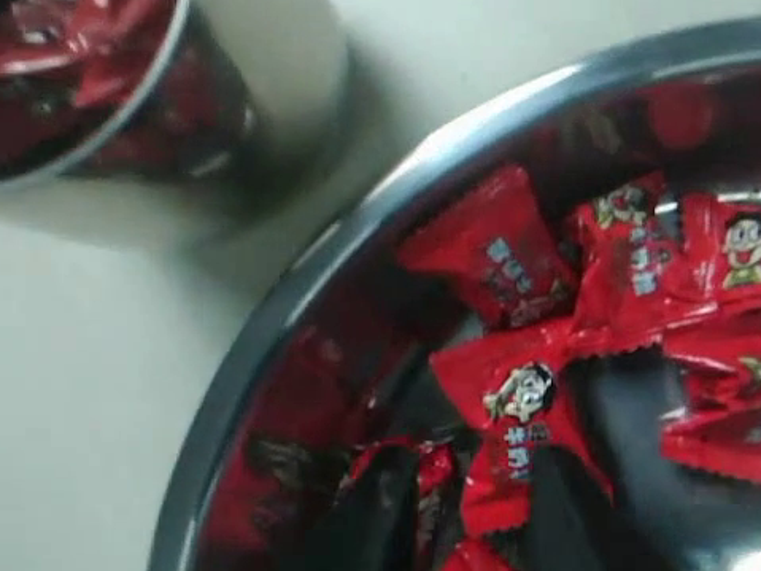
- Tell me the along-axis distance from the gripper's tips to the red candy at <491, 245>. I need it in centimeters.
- 4 cm or so.
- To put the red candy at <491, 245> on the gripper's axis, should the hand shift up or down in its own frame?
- Go up.
